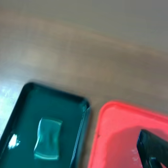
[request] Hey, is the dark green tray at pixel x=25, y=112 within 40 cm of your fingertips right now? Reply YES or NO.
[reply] YES
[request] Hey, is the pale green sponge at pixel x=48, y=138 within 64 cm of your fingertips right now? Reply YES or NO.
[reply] YES
